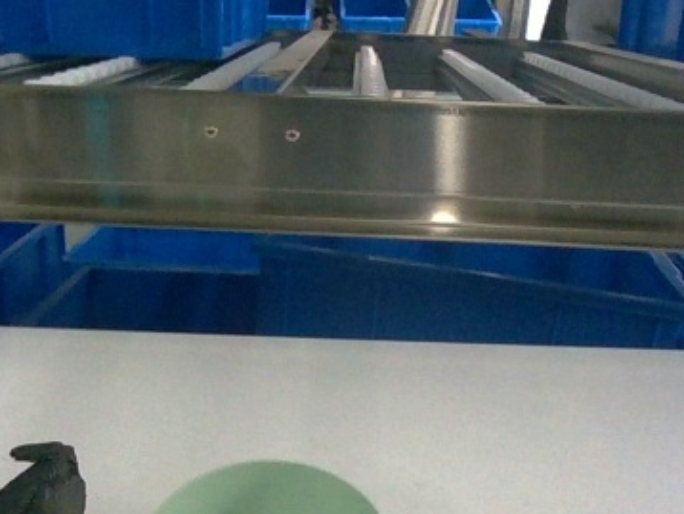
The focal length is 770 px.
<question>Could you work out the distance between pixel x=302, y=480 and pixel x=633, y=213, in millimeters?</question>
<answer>I get 325 mm.</answer>
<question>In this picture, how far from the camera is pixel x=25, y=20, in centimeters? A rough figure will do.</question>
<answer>It's about 99 cm away.</answer>
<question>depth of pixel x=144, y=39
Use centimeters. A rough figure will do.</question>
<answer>Approximately 100 cm.</answer>
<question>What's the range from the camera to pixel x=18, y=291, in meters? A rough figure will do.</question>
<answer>Approximately 1.38 m.</answer>
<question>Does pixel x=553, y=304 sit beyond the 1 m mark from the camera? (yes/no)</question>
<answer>no</answer>
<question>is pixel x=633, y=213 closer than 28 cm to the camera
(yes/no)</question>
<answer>no</answer>
